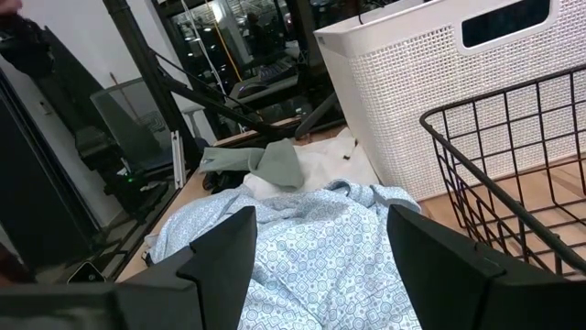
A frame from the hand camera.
the on-screen vertical direction for getting the cloth at 326,285 to the grey garment at 271,163 is up
Horizontally, the gripper falls on this side of the grey garment at 271,163 in the photo: right
depth from camera, the grey garment at 271,163 vs the cloth at 326,285: farther
